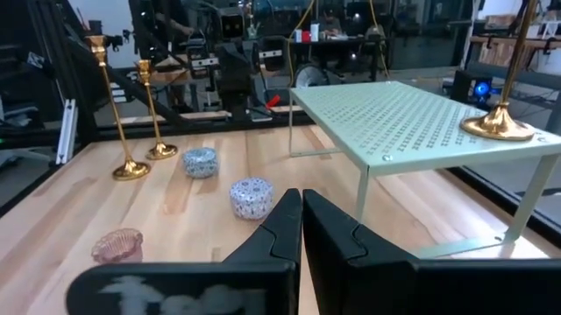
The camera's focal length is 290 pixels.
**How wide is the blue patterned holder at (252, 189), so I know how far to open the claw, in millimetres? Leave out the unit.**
56

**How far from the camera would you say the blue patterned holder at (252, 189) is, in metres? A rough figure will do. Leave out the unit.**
0.40

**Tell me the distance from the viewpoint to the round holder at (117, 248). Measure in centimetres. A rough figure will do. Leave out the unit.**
24

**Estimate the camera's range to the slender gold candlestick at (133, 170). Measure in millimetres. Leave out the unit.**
534

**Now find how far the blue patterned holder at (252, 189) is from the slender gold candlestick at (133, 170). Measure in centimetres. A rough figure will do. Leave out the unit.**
27

